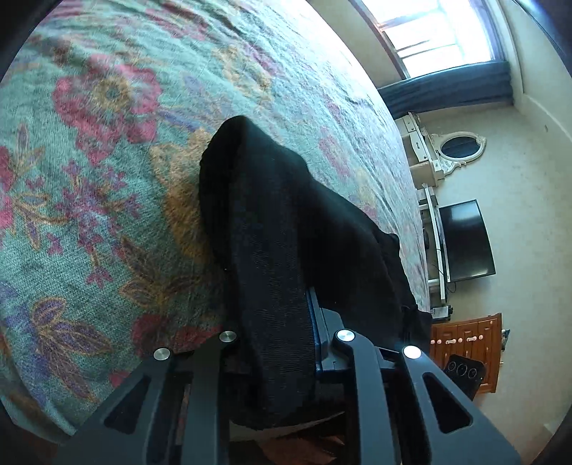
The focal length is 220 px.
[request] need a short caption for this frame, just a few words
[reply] Dark fabric on a floral bedspread
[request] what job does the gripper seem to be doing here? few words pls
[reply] handling dark cloth on a bed
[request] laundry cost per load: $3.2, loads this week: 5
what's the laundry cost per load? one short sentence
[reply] The laundry cost per load is $3.2.
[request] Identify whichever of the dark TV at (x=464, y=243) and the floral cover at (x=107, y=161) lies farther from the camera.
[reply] The dark TV.
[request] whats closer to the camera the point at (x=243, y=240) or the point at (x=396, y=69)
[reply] The point at (x=243, y=240).
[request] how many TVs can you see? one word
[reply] one
